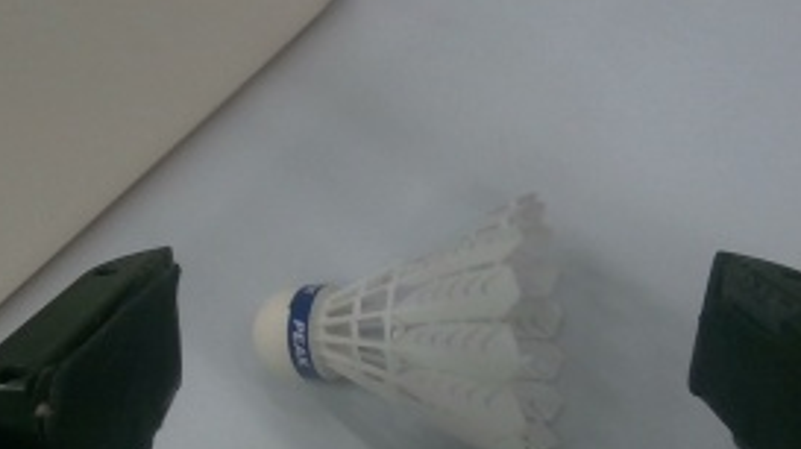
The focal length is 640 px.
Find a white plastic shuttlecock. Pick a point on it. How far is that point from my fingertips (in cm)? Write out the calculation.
Where the fingertips would meet: pixel (421, 289), depth ≈ 11.2 cm
White plastic shuttlecock: pixel (435, 333), depth ≈ 13.6 cm
Ahead = object depth − fingertip depth = 13.6 − 11.2 = 2.4 cm
Right of the fingertips ≈ 0.5 cm
Down from the fingertips ≈ 1.1 cm
Straight-line distance = √(ahead² + right² + down²) = √(2.4² + 0.5² + 1.1²) = 2.7 cm
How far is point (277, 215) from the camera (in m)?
0.209
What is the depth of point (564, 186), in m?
0.202
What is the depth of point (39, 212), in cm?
18.5
